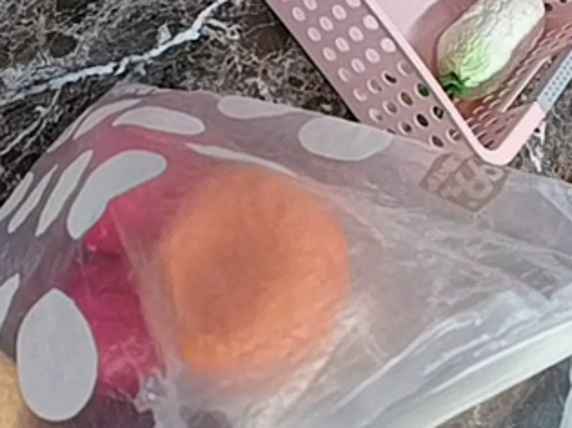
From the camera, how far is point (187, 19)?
347 mm

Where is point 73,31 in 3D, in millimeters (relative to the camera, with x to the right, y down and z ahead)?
(-115, -99, 315)

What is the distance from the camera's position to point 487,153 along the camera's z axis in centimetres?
31.6

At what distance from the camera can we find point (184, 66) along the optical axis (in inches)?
13.42

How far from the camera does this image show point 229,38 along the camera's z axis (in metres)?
0.356

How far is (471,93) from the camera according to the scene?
0.382m

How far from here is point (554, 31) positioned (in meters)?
0.433

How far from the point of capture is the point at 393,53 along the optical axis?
314mm

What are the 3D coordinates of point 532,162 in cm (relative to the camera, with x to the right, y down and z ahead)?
(19.0, -3.6, 45.4)

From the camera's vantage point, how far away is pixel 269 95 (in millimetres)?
362

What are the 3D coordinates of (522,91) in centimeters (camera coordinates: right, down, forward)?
(15.6, -7.6, 38.3)

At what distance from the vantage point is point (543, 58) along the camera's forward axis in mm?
405

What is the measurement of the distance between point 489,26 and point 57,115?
0.915 ft
